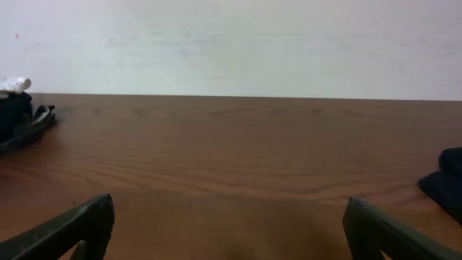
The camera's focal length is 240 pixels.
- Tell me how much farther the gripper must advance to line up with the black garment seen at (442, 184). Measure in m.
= 0.18
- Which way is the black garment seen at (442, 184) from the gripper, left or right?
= right
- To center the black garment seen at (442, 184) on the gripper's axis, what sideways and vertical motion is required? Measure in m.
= right by 0.28 / down by 0.12
